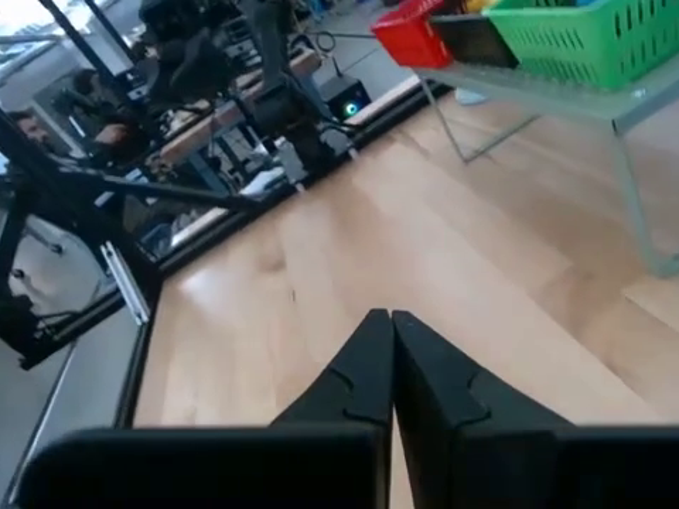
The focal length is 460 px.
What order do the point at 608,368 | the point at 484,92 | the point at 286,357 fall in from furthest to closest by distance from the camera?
the point at 286,357 > the point at 484,92 > the point at 608,368

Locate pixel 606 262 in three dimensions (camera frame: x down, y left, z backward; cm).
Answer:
(0.6, -20.6, -34.7)

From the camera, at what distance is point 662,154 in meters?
0.40

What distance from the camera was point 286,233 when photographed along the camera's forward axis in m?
0.69

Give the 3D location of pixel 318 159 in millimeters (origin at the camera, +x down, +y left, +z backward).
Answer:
(-162, 34, -781)

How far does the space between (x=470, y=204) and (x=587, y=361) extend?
0.24 m

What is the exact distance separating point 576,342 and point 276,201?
0.58 m

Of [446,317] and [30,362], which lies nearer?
[446,317]

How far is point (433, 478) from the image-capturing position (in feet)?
0.23

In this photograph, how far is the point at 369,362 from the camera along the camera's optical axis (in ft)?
0.25

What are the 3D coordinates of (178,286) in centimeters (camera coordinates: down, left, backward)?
(5.2, 26.4, -76.4)

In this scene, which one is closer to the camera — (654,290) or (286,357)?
(654,290)

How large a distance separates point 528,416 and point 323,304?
44.9 centimetres

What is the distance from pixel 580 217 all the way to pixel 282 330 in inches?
12.58

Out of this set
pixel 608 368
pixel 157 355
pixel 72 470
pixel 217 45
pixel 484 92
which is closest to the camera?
pixel 72 470

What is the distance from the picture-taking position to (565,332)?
32.1 centimetres

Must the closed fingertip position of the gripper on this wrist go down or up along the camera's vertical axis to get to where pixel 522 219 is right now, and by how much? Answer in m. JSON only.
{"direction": "up", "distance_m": 0.051}

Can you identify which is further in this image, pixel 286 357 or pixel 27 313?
pixel 27 313

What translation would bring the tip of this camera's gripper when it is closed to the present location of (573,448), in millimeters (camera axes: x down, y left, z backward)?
(-2, -5, 73)

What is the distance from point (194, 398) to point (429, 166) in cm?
40.7

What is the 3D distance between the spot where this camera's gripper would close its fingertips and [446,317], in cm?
29.8

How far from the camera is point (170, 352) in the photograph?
0.61 meters

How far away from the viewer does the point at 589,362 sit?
0.30m

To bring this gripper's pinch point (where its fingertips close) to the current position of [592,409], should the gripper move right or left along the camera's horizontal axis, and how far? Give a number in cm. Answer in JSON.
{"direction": "right", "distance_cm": 14.0}

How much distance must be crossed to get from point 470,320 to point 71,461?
1.205 ft

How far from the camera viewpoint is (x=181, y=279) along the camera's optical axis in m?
0.78

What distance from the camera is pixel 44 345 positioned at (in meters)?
0.82
